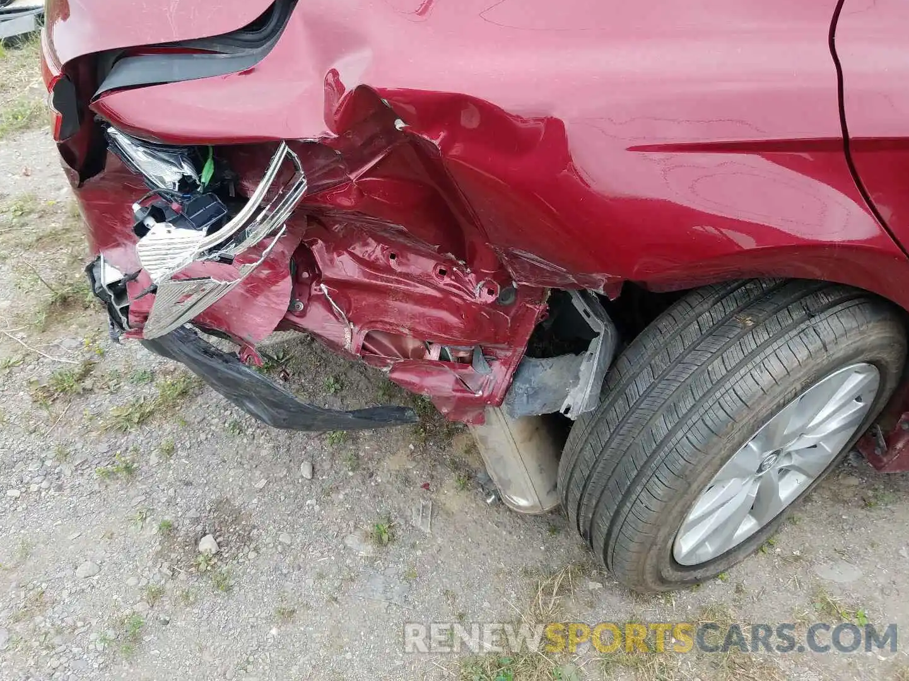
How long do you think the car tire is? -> It comes to about 0.61 m.
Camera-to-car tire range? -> It's roughly 1.41 m from the lens.
